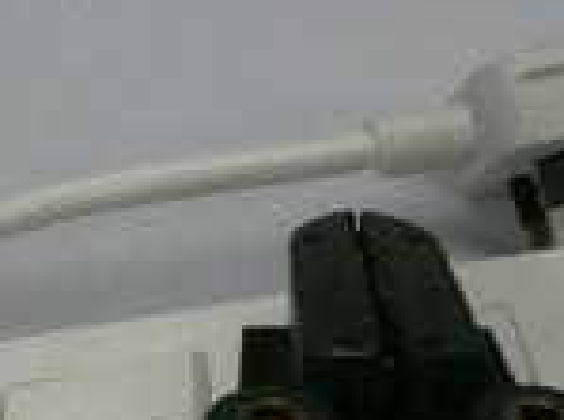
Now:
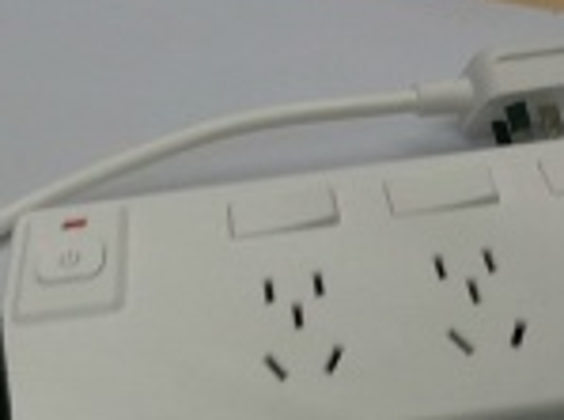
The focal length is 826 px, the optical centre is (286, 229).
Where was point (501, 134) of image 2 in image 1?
[527, 201]
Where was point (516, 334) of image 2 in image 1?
out of view
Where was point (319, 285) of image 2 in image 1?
out of view
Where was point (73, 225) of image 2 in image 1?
out of view
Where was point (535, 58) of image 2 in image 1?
out of view
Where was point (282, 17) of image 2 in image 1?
out of view
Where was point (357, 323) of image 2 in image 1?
out of view
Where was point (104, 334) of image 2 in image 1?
out of view
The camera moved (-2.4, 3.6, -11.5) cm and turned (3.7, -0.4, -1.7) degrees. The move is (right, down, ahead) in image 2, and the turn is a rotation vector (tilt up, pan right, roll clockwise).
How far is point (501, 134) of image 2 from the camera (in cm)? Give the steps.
Same point in image 1: (527, 201)
Lens distortion: small
Corrected for the turn = (527, 201) rotated by (-3.7, 0.4, 1.7) degrees = (533, 262)
Shift in y = 262 - 134 = 128 px
Pixels from centre = 262 - 229 = 33 px
Depth = (focal length * move down - pixels from centre * move ahead) / shift = (826 * 3.6 - 33 * (-11.5)) / 128 = (2973.6 - (-379.5)) / 128 = 3353.1 / 128 = 26.2 cm
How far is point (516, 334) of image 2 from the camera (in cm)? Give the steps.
Same point in image 1: out of view, so can't triangulate
Depth ~ 19.5 cm
